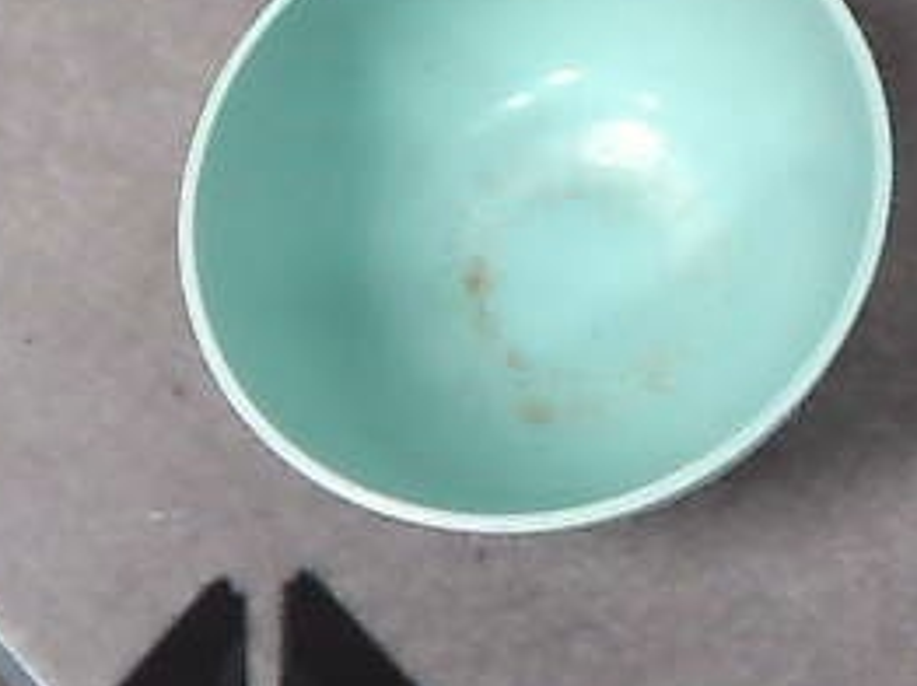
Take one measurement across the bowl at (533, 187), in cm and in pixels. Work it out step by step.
Real size ≈ 11.8 cm
Edge pixels: (183, 199), (887, 199)
Size in pixels = 887 - 183 = 704 px
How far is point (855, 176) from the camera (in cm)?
25.5
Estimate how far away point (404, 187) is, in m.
0.321
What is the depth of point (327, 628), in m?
0.110
